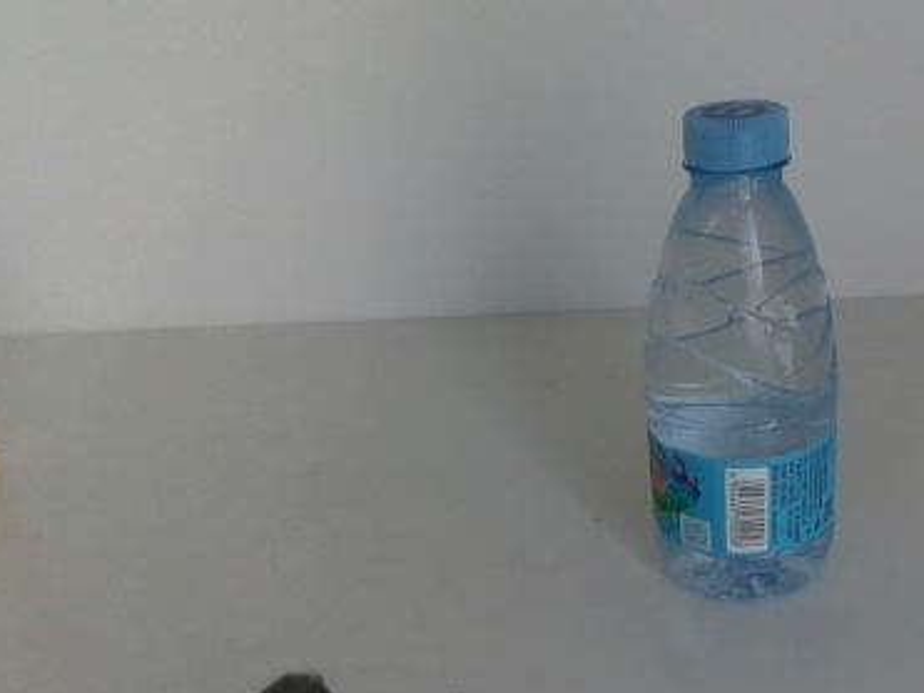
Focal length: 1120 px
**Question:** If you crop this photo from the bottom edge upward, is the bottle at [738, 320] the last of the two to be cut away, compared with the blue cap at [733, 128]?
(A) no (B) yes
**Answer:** A

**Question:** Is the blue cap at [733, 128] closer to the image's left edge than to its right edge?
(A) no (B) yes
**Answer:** A

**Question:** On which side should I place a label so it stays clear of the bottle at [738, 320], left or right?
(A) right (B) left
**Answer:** B

